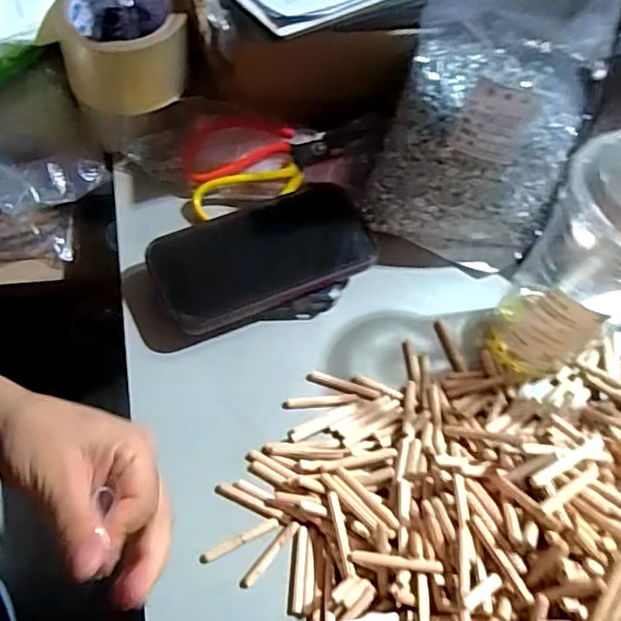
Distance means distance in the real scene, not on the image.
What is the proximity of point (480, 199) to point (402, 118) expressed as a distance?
79 millimetres

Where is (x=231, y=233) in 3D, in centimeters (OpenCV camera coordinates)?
(-6.2, -5.7, 45.1)

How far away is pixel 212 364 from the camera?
1.367 ft

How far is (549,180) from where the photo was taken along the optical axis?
0.446m

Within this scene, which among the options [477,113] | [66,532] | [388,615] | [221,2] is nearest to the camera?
[66,532]

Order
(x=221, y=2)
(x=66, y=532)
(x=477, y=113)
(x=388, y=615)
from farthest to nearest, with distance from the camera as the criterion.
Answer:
(x=221, y=2) > (x=477, y=113) > (x=388, y=615) > (x=66, y=532)

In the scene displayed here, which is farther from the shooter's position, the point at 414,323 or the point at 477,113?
the point at 414,323

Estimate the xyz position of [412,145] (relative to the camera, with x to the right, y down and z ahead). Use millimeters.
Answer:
(68, -114, 437)

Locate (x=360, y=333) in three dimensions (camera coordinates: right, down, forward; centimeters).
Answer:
(3.5, 1.8, 44.9)

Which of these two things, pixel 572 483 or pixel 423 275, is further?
pixel 423 275

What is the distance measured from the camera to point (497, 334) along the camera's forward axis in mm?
444

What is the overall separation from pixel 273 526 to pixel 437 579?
99 millimetres

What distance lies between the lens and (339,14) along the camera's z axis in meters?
0.405

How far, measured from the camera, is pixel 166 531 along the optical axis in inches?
11.65

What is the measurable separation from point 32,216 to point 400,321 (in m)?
0.334

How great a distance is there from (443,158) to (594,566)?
0.265 meters

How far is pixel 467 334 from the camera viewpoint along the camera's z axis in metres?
0.458

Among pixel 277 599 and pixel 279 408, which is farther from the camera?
pixel 279 408

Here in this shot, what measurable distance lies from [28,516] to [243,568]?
29.8 cm

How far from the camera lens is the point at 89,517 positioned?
10.78 inches

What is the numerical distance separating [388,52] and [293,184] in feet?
0.367

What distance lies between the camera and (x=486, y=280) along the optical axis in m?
0.491

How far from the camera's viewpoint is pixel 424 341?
0.453 meters
